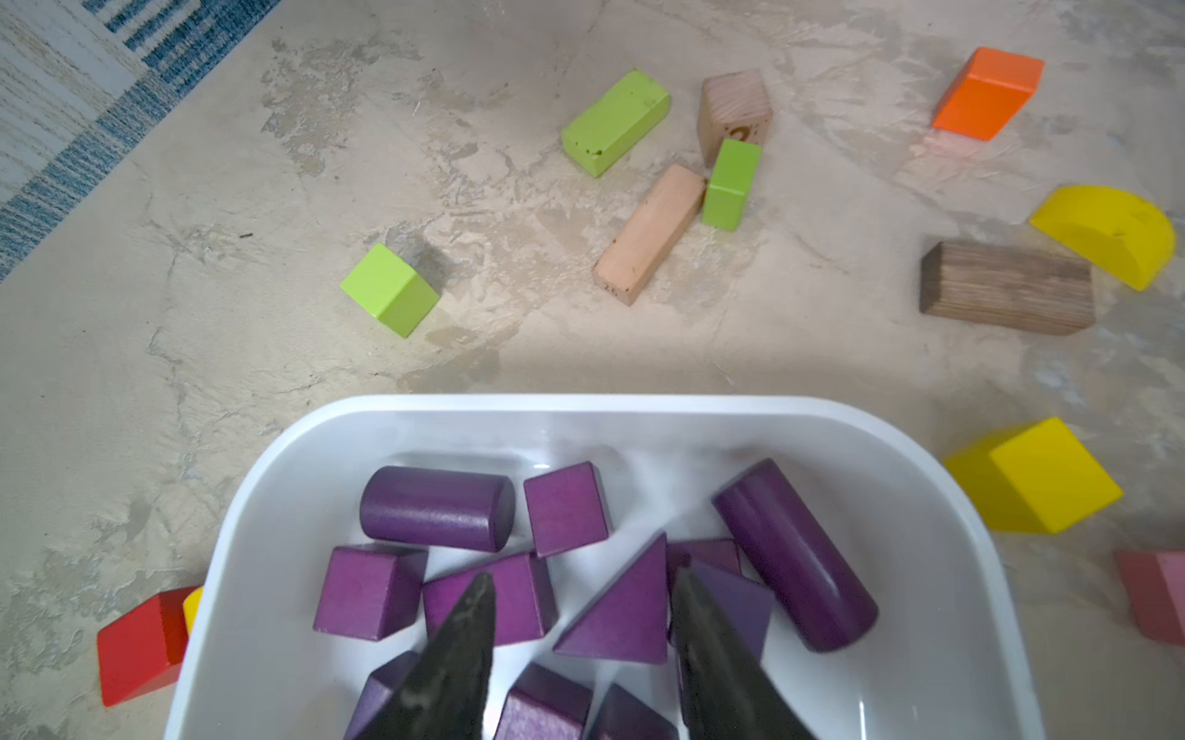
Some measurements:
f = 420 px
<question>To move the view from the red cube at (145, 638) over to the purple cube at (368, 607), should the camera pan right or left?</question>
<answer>right</answer>
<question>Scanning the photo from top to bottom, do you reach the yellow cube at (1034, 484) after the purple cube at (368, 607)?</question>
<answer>no</answer>
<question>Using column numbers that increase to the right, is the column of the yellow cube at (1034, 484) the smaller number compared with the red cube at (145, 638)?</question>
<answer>no</answer>
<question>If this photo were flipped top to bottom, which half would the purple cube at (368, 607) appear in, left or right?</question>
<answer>left</answer>
